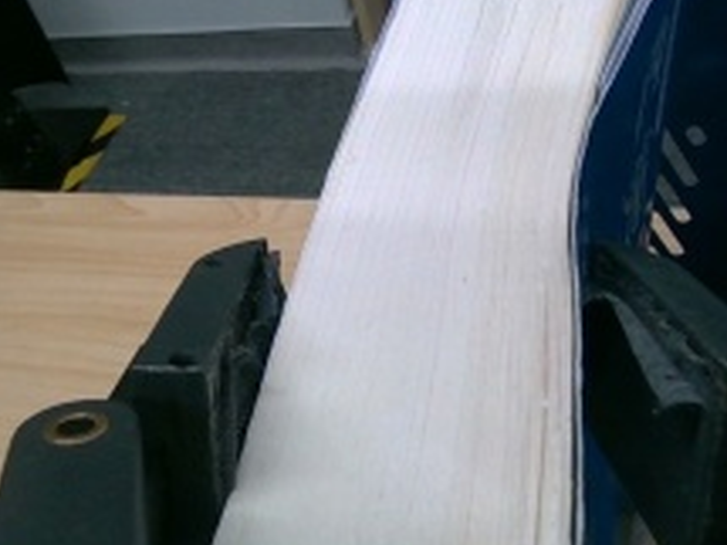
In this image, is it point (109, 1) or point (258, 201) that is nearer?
point (258, 201)

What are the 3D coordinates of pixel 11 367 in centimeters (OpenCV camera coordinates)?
(-19.9, 5.3, 41.4)

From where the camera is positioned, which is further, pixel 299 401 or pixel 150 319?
pixel 150 319

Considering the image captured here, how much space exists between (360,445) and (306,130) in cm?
140.7

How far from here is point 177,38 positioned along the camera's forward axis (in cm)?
164.6

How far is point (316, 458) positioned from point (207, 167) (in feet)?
4.610

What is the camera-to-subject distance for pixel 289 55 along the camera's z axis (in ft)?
5.295

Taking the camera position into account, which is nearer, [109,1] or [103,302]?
[103,302]

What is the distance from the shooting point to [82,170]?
59.33 inches

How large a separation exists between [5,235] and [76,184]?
1.063 m

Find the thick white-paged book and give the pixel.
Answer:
[461, 286]

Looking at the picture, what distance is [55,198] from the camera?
0.505 metres

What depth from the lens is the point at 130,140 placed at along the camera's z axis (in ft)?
5.054

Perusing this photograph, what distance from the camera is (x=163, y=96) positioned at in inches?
63.75

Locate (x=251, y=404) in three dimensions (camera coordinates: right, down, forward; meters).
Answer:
(-0.012, 0.014, 0.080)

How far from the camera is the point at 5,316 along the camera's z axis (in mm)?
441

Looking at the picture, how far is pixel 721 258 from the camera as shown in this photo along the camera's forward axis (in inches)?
10.67

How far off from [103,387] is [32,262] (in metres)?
0.125
